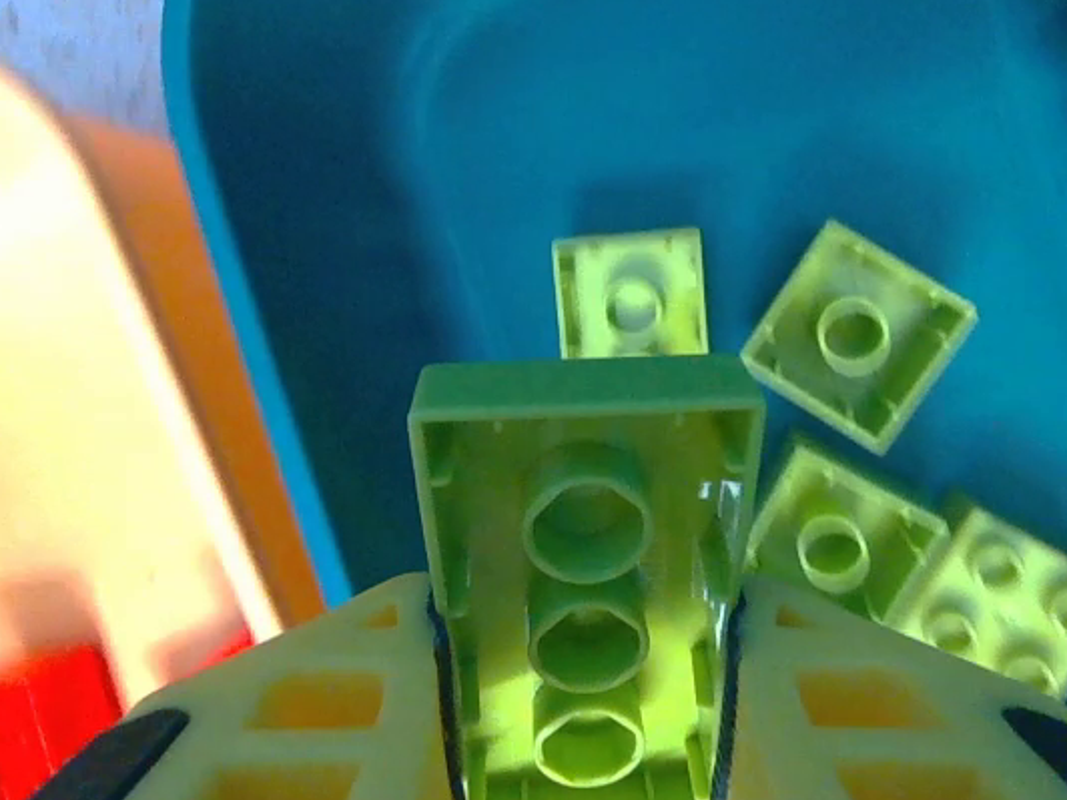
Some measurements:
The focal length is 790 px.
Prompt: Where the teal tray at pixel (452, 55) is the reference, is the small square green lego at pixel (859, 333) right or left of it in the photo?
Response: right

Prompt: Seen in the photo, is the small square green lego at pixel (859, 333) positioned left or right of the green brick at pixel (586, 486)?
Response: right

Prompt: The green brick at pixel (586, 486) stays put; to reach it, must the small square green lego at pixel (859, 333) move farther from the camera or closer to it?
Response: closer

Prompt: To reach where the teal tray at pixel (452, 55) sits, must the green brick at pixel (586, 486) move closer to the camera or farther from the camera?
Response: farther

